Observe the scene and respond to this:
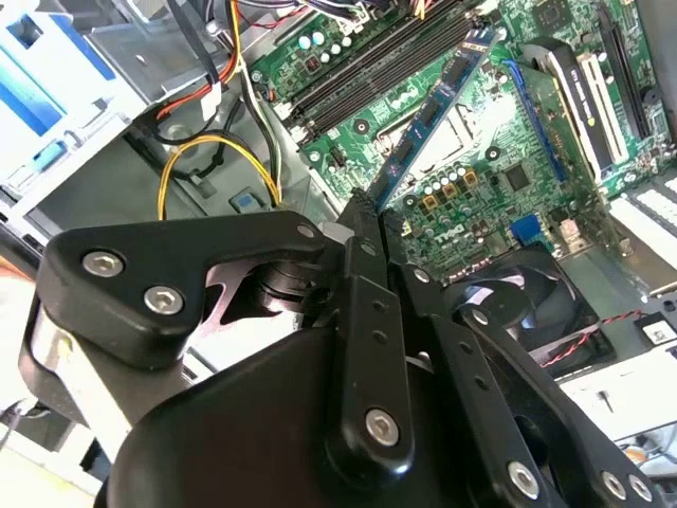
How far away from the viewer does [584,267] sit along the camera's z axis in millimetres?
309

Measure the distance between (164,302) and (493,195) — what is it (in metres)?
0.321

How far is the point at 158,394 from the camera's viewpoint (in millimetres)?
69

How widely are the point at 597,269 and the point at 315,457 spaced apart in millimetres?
308

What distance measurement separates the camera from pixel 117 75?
6.56 inches

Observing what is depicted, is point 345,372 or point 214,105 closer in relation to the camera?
point 345,372

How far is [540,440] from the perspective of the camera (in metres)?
0.092

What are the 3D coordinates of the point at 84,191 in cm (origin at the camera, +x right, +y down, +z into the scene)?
(-15.8, -3.8, 26.0)

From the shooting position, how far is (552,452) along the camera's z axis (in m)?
0.088

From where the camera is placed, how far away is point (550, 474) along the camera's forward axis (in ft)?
0.279

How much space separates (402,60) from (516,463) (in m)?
0.279

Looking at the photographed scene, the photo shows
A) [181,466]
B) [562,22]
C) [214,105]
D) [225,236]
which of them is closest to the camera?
[181,466]

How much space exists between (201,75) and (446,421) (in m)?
0.214

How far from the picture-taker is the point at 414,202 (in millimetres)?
350

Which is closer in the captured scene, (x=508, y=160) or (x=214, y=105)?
(x=214, y=105)

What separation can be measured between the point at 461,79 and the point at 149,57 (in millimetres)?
141

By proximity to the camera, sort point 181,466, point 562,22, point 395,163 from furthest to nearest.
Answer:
point 562,22 > point 395,163 > point 181,466

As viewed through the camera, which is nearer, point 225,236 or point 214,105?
point 225,236

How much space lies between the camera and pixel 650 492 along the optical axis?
0.079 meters

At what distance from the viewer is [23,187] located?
19.2cm

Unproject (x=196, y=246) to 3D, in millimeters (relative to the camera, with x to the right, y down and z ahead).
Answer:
(-30, -1, 89)

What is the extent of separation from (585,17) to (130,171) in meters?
0.335

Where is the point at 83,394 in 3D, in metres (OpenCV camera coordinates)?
(-0.044, 0.025, 0.072)
